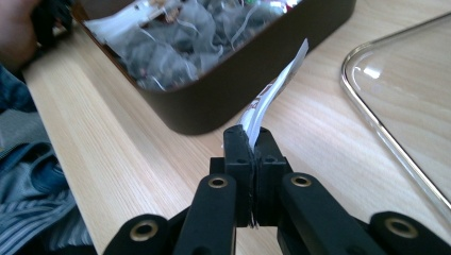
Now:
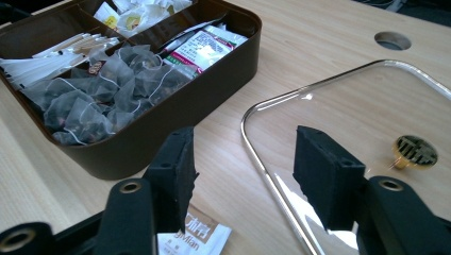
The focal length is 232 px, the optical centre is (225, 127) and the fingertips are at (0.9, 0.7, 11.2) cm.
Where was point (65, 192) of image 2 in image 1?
[148, 147]
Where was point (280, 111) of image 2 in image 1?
[392, 54]
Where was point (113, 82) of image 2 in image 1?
[192, 26]
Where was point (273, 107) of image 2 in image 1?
[383, 50]
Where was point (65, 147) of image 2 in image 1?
[150, 92]
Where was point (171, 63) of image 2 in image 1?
[254, 2]
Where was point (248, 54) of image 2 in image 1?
out of view
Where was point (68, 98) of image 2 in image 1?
[148, 48]
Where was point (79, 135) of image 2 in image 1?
[161, 82]
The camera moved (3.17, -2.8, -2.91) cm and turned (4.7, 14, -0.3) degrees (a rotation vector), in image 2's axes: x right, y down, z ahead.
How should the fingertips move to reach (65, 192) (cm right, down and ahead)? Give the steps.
Match in image 1: (148, 147)
Lens distortion: small, but there's too little parallax to triangulate reliably
Estimated depth: about 22.0 cm
Right of the camera: about -15.3 cm
Down from the camera: about 6.3 cm
Offset = (right, down, depth) - fingertips = (-15.3, 6.3, 22.0) - (0.9, 0.7, 11.2) = (-16.2, 5.6, 10.8) cm
Between the fingers? no
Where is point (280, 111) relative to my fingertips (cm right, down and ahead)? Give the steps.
Match in image 1: (392, 54)
Lens distortion: small
Without the rotation = (392, 54) rotated by (-4.7, -14, 0.3) degrees = (316, 83)
Shift in x = 316 - 280 = 36 px
Pixels from centre = 316 - 225 = 91 px
Depth = (focal length * move right - pixels from centre * move ahead) / shift = (232 * 3.17 - 91 * (-2.91)) / 36 = (735.44 - (-264.81)) / 36 = 1000.25 / 36 = 27.8 cm
Right of the camera = (x - centre x) * depth / focal length = (280 - 225) * 27.8 / 232 = 6.6 cm
Down from the camera = (y - centre y) * depth / focal length = (111 - 127) * 27.8 / 232 = -1.9 cm
Offset = (right, down, depth) - fingertips = (6.6, -1.9, 27.8) - (0.9, 0.7, 11.2) = (5.7, -2.6, 16.6) cm
Between the fingers? no
